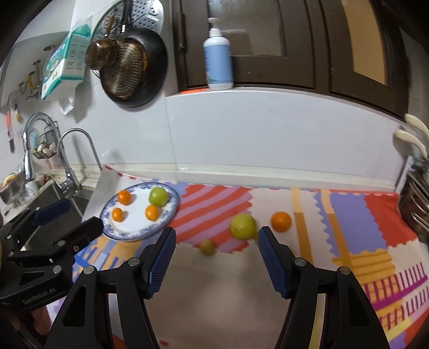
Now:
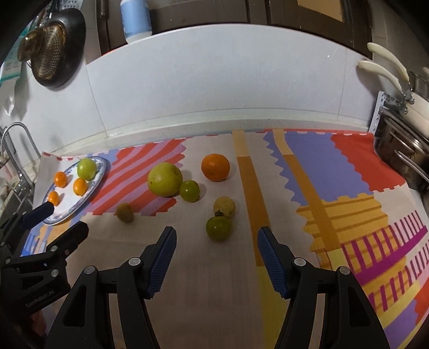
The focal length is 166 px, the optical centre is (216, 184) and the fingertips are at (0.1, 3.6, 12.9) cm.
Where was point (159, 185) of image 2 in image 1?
[241, 232]
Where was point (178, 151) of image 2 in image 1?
[245, 199]
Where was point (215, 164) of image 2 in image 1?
[282, 221]
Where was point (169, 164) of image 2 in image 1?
[248, 215]
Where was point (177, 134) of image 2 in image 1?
[245, 183]
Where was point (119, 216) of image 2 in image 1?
[202, 249]
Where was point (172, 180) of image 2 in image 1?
[251, 228]
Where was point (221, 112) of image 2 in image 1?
[283, 170]
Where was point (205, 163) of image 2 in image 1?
[274, 218]
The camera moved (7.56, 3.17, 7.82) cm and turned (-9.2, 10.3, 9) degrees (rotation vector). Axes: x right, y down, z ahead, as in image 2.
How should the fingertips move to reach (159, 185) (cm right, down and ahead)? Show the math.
Same point in image 1: (241, 232)
Lens distortion: small
Without the rotation = (241, 232) rotated by (9.2, -10.3, -9) degrees = (216, 202)
Parallax in x = 216 - 159 = 57 px
Pixels from centre = 216 - 216 = 0 px
Depth = (focal length · move right - pixels from centre · move ahead) / parallax = (166 · 7.56 - 0 · 7.82) / 57 = (1254.96 - 0) / 57 = 1254.96 / 57 = 22.0 cm
Right of the camera ≈ -8.0 cm
Down from the camera ≈ 0.2 cm
From the fingertips = (right, down, depth) - fingertips = (-8.0, 0.2, 22.0) - (0.1, 3.6, 12.9) = (-8.1, -3.4, 9.1) cm
Between the fingers? no
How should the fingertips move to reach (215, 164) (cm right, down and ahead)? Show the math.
Same point in image 1: (282, 221)
Lens distortion: too large to triangulate
Estimated depth ≈ 23.1 cm
Right of the camera = (x - centre x) · depth / focal length = (215 - 216) · 23.1 / 166 = -0.1 cm
Down from the camera = (y - centre y) · depth / focal length = (164 - 184) · 23.1 / 166 = -2.8 cm
From the fingertips = (right, down, depth) - fingertips = (-0.1, -2.8, 23.1) - (0.1, 3.6, 12.9) = (-0.2, -6.4, 10.2) cm
Between the fingers? no
